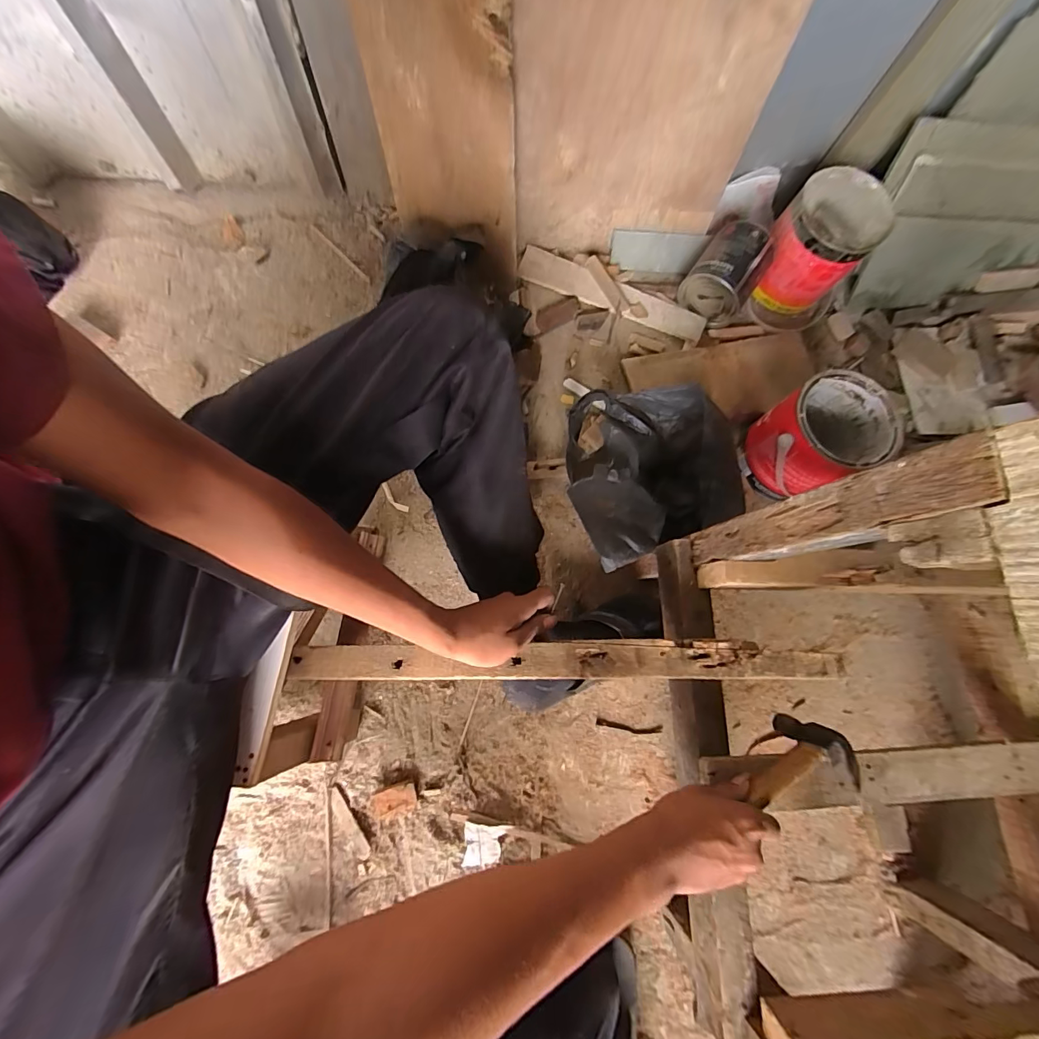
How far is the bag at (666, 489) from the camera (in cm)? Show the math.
Endpoints: (606, 391), (606, 572)
Physical size ≈ 27.7 cm
Apparent size = 572 − 391 = 181 px
Focal length ≈ 440 px
Distance = focal length × physical size / apparent size = 440 × 27.7 / 181 = 67.3 cm
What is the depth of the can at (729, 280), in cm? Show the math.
Endpoints: (761, 225), (699, 316)
Physical size ≈ 19.1 cm
Apparent size = √((761 − 699)² + (316 − 225)²) = 110 px
Distance = focal length × physical size / apparent size = 440 × 19.1 / 110 = 76.4 cm
